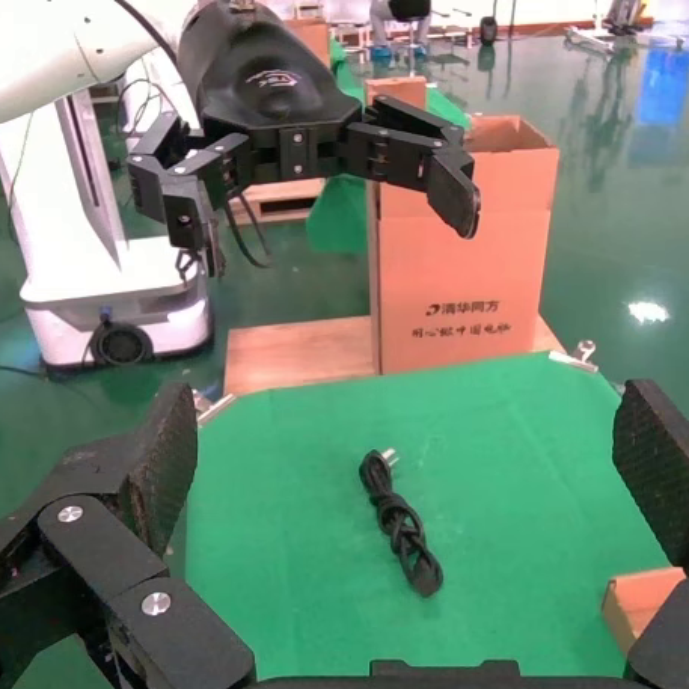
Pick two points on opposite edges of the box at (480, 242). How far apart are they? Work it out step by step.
Real size ≈ 40.0 cm
Edge pixels: (369, 246), (546, 241)
Apparent size = sqrt((546 - 369)^2 + (246 - 241)^2) = 177 px
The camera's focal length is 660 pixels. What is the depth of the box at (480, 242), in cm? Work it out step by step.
Depth = focal length * real size / apparent size = 660 * 40.0 / 177 = 149.2 cm
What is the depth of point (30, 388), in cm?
220.5
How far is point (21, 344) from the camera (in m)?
2.436
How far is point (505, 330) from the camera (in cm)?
164.4
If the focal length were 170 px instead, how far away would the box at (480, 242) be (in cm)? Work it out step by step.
Depth = focal length * real size / apparent size = 170 * 40.0 / 177 = 38.4 cm
